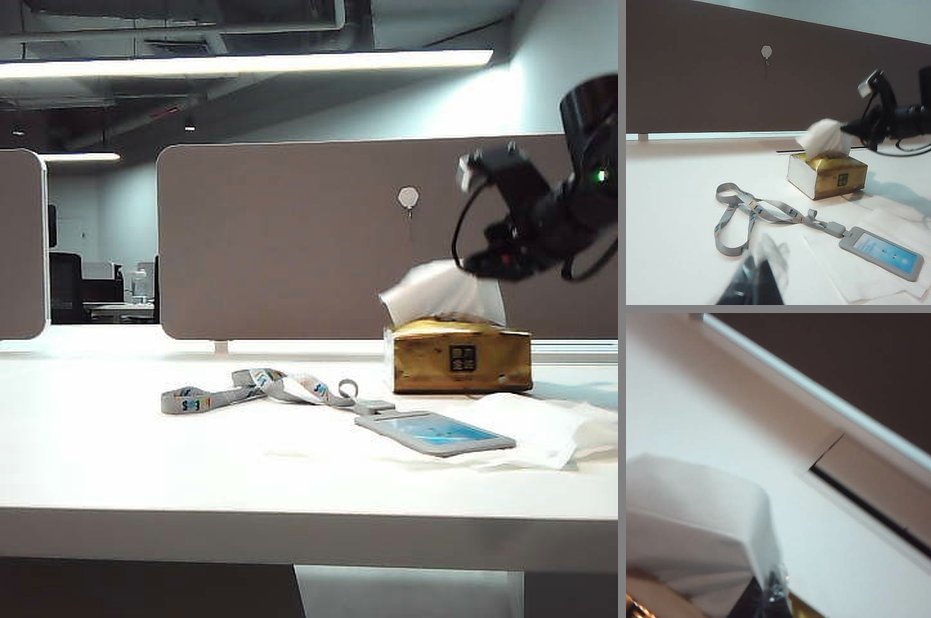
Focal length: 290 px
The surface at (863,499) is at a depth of 31.2 cm.
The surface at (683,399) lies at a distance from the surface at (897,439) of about 28.6 cm.
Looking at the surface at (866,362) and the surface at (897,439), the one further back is the surface at (897,439).
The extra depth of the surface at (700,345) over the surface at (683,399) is 8.3 cm.
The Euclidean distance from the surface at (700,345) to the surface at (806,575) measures 34.7 cm.
